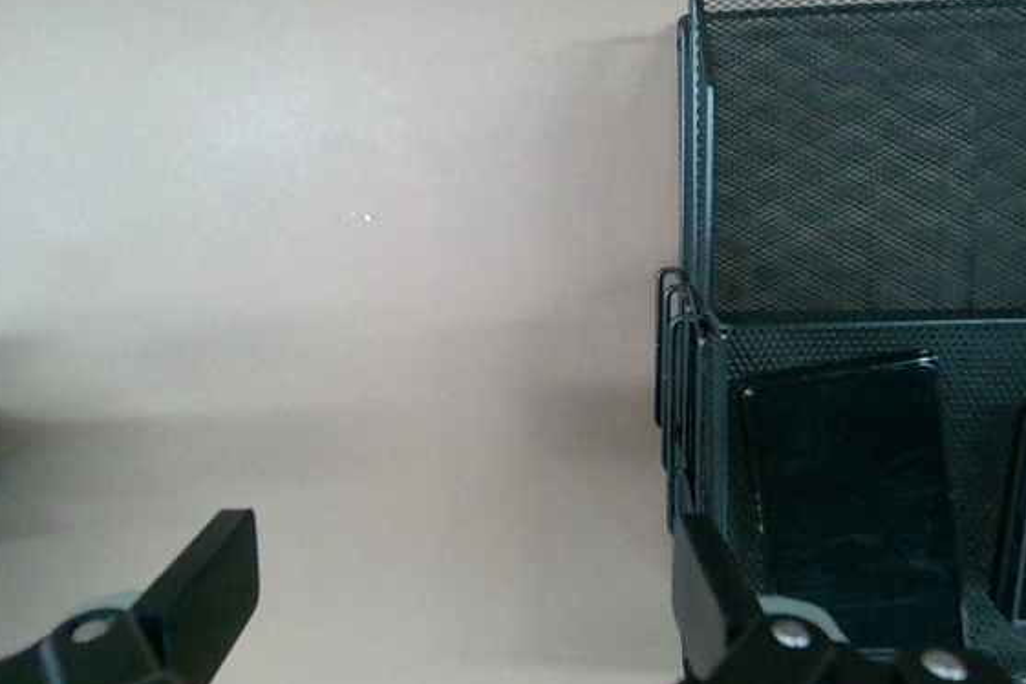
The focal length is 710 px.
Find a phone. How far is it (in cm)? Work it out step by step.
Pixel: (845, 436)
Edges: (759, 515), (948, 496)
Apparent size = √((948 − 759)² + (515 − 496)²) = 190 px
Real size ≈ 6.9 cm
Depth = focal length × real size ÷ apparent size = 710 × 6.9 ÷ 190 = 25.8 cm
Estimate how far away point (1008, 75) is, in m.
0.360
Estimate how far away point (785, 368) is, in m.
0.260
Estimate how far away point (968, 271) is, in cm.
37.5
